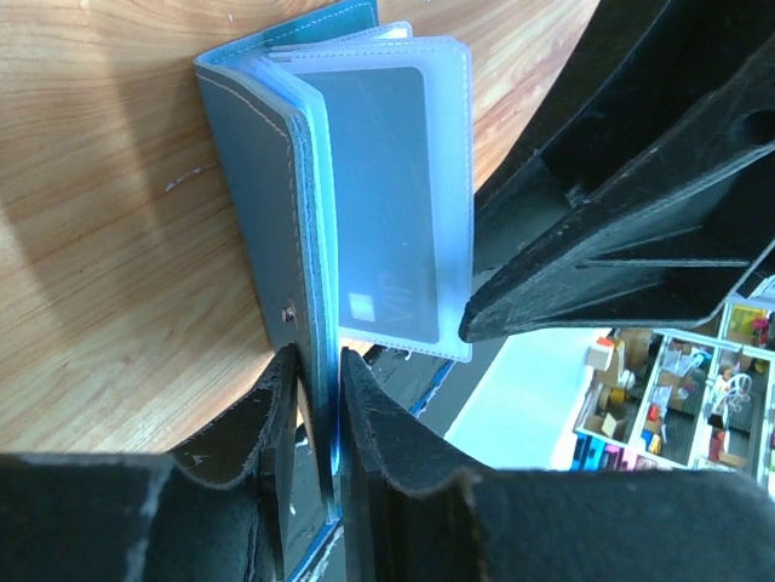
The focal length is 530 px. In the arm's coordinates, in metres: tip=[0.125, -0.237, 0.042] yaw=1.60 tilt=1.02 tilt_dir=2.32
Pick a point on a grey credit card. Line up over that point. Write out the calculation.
Grey credit card: pixel (373, 97)
Going straight down, the gripper lands at: (228, 326)
Error right in the picture ≈ 0.005 m
Error up in the picture ≈ 0.069 m
Picture right, in the arm's axes = (cos(yaw), sin(yaw)) = (cos(1.60), sin(1.60)) = (-0.029, 1.000)
Picture up, in the arm's axes = (-sin(yaw), cos(yaw)) = (-1.000, -0.029)
Move = error right * picture right + error up * picture up = 0.005 * (-0.029, 1.000) + 0.069 * (-1.000, -0.029) = (-0.069, 0.003) m
New position = tip + move = (0.125, -0.237) + (-0.069, 0.003) = (0.056, -0.234) m
Length of the move = sqrt((-0.069)^2 + 0.003^2) = 0.069 m
Lined up to begin with (within 0.02 m)? 0.069 >= 0.02, so no
